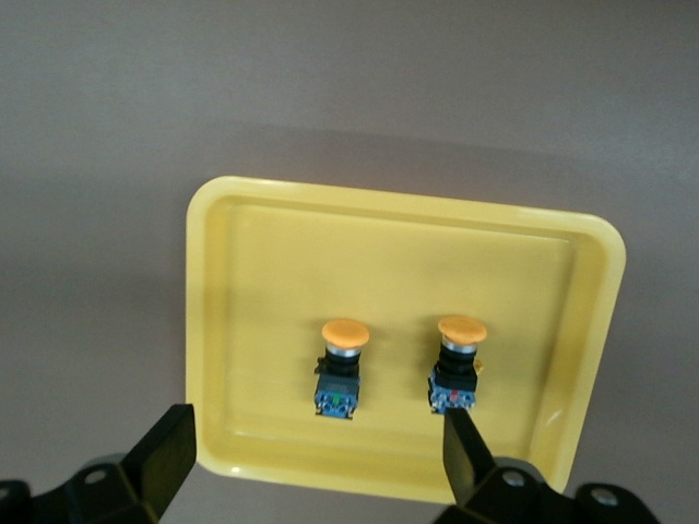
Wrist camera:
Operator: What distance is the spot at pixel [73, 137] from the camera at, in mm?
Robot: about 341 millimeters
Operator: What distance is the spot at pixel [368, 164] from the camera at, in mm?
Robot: about 332 millimeters
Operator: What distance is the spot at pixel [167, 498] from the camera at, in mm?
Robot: about 128 millimeters
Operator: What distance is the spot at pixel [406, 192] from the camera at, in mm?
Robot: about 336 millimeters
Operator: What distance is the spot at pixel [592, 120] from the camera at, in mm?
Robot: about 315 millimeters
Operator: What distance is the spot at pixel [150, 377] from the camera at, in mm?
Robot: about 389 millimeters
